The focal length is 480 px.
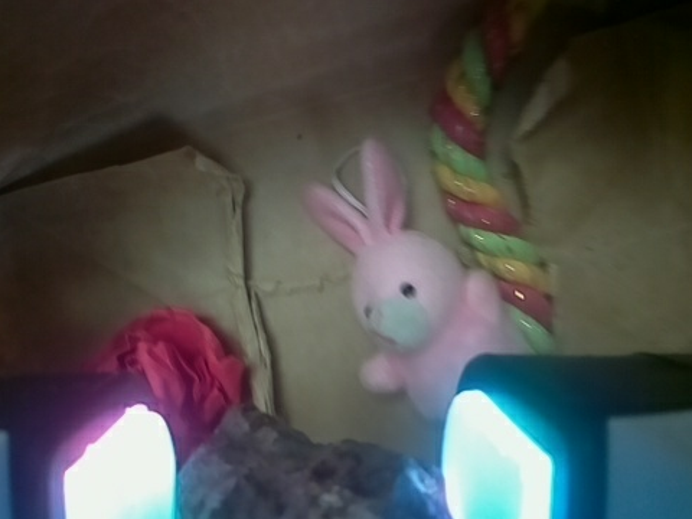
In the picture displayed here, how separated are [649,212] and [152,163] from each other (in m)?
0.170

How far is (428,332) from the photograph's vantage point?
0.137 metres

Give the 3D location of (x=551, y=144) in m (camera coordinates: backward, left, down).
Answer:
(-0.156, -0.066, -0.036)

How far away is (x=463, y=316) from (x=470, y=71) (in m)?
0.074

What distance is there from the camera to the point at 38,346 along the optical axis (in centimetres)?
15.6

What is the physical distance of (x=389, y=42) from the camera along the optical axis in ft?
0.508

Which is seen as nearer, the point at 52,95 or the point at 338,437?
the point at 52,95

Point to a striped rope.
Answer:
(488, 193)

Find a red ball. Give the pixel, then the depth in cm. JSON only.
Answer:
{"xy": [175, 359], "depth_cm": 13.5}

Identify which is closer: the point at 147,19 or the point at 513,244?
the point at 147,19

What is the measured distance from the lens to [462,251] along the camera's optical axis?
159 mm

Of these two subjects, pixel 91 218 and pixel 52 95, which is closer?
pixel 52 95

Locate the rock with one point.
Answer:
(315, 508)

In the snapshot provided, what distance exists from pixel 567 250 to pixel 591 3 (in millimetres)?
81

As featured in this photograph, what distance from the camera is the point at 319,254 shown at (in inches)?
6.44

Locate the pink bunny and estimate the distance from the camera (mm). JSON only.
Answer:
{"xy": [417, 293], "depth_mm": 137}

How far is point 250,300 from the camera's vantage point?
0.529ft

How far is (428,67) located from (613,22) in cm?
6.2

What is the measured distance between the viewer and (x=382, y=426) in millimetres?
166

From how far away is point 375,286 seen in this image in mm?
141

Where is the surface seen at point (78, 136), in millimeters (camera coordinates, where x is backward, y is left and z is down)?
(-144, 87, -40)
